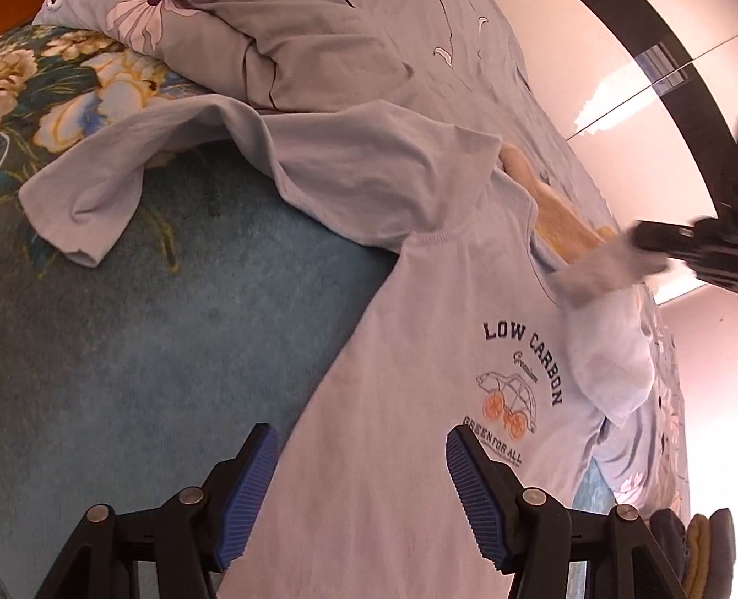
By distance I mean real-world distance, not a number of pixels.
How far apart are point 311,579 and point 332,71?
12.85 inches

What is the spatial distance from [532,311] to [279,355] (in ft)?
0.710

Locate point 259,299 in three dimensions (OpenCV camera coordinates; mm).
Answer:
(-65, 0, 195)

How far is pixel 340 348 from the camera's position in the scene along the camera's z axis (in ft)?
0.697

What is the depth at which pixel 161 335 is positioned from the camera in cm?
15.5

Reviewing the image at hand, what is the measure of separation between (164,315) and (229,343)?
4.0 centimetres

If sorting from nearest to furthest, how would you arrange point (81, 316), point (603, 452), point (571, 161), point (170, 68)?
point (81, 316) < point (170, 68) < point (603, 452) < point (571, 161)

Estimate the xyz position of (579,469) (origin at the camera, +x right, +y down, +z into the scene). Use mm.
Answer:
(249, 190, 301)

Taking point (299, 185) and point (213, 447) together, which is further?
point (299, 185)

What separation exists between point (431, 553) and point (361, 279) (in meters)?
0.201

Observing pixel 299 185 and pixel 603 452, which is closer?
pixel 299 185

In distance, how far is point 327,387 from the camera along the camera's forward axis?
0.622ft

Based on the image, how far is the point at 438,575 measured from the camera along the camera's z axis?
17.5 centimetres

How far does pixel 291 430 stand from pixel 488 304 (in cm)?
17.3

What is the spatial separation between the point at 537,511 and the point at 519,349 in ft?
0.728

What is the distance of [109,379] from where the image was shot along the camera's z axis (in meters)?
0.131

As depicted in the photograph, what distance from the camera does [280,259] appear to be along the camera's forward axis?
213 mm

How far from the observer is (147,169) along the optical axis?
18.0 cm

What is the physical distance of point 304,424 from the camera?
6.96 inches

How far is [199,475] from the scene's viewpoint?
0.138 meters

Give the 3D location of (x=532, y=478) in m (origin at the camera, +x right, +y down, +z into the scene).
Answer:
(0.155, 0.161, 0.256)

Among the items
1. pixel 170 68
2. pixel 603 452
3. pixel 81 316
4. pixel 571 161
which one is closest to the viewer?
pixel 81 316
